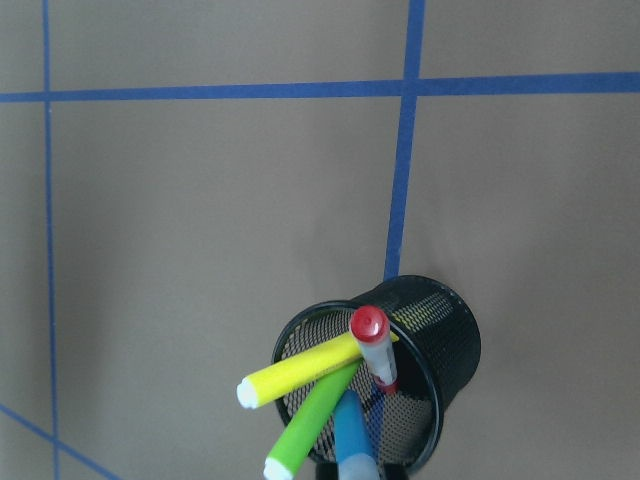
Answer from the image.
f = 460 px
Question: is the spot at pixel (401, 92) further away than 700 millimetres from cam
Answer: no

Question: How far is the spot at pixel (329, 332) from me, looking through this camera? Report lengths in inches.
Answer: around 10.4 inches

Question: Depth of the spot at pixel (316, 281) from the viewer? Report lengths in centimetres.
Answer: around 33.5 centimetres

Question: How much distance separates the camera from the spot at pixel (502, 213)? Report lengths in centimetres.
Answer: around 26.5 centimetres

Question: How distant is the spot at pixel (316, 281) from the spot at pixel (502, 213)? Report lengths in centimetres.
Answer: around 13.6 centimetres

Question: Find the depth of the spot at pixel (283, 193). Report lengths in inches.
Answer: around 13.5 inches

